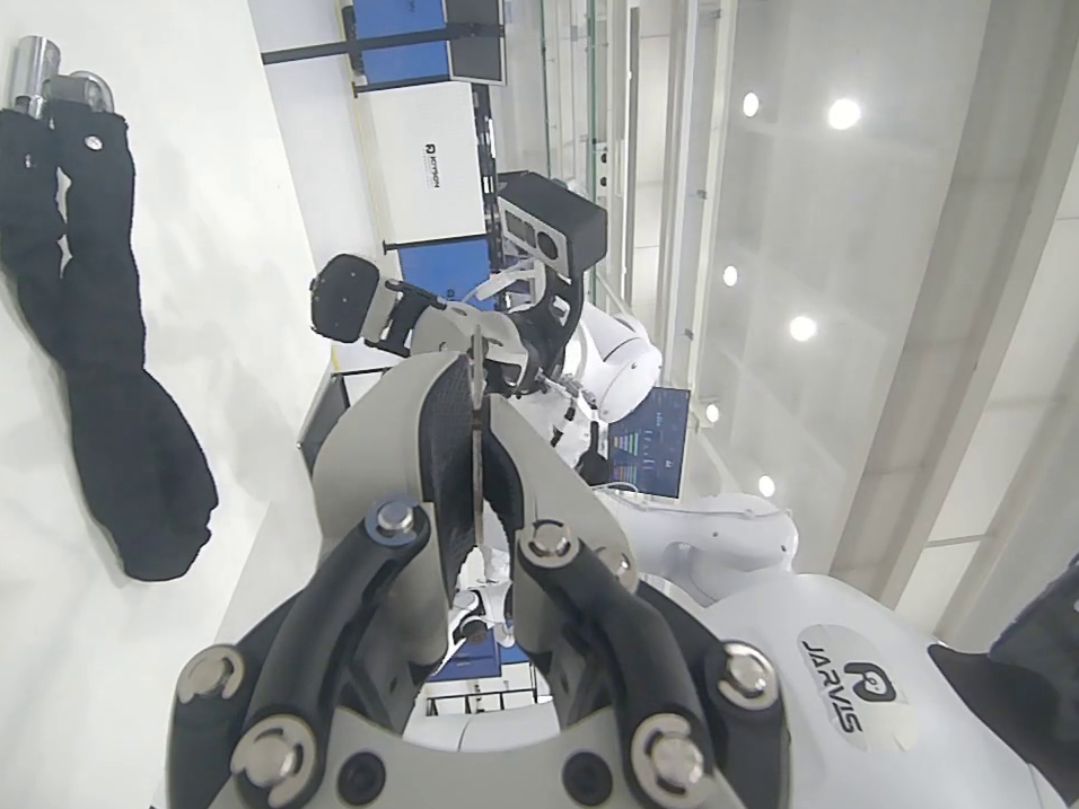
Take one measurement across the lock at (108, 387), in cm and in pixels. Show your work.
Real size ≈ 28.4 cm
Edges: (24, 39), (156, 581)
Apparent size = √((156 - 24)² + (581 - 39)²) = 558 px
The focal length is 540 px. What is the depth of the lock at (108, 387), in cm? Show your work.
Depth = focal length × real size / apparent size = 540 × 28.4 / 558 = 27.5 cm
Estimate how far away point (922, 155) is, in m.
3.25
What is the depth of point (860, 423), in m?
3.96
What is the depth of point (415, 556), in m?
0.09
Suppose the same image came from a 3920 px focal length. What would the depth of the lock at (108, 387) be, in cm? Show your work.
Depth = focal length × real size / apparent size = 3920 × 28.4 / 558 = 199.5 cm
